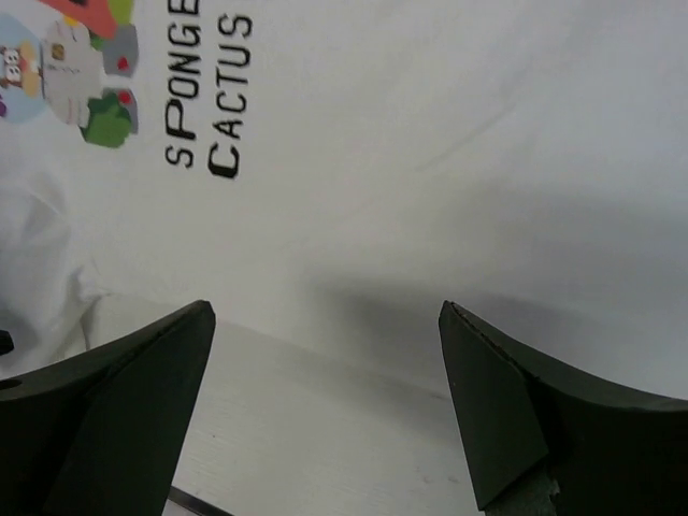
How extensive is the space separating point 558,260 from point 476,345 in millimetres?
96

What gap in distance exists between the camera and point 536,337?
0.642 ft

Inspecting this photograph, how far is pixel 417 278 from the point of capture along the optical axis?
0.691ft

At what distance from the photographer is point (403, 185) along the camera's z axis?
0.659 feet

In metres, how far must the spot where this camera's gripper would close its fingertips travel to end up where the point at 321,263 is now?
0.082

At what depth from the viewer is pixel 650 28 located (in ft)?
0.497

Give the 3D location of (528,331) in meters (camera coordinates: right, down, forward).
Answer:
(0.086, 0.031, 0.197)

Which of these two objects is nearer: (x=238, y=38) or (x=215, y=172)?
(x=238, y=38)

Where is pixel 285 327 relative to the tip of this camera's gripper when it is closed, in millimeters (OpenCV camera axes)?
(-29, 21, 101)

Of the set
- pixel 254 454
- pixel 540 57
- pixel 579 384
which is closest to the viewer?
pixel 579 384

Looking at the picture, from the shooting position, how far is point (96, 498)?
3.18 inches

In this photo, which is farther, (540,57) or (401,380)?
(401,380)

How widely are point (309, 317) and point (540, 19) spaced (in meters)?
0.178

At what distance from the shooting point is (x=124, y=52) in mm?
242

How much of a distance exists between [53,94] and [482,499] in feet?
1.077

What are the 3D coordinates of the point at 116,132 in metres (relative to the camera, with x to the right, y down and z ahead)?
(-0.142, -0.082, 0.259)

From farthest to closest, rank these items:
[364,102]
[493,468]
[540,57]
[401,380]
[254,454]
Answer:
1. [254,454]
2. [401,380]
3. [364,102]
4. [540,57]
5. [493,468]

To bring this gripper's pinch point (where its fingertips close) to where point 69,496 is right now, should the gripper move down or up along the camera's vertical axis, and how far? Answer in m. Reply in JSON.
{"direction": "down", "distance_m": 0.025}

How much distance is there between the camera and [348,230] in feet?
0.714

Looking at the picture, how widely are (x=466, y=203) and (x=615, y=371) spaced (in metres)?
0.100

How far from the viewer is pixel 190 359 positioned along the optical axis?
127 mm

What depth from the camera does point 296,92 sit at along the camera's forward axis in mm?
208

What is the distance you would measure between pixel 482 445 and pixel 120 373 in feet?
0.286

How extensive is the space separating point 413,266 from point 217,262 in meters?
0.120

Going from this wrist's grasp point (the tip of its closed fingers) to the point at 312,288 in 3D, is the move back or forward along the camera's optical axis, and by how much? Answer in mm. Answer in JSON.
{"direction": "forward", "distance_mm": 86}

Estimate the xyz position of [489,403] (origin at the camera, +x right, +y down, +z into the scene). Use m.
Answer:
(0.035, 0.034, 0.101)

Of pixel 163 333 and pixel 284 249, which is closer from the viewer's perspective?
pixel 163 333
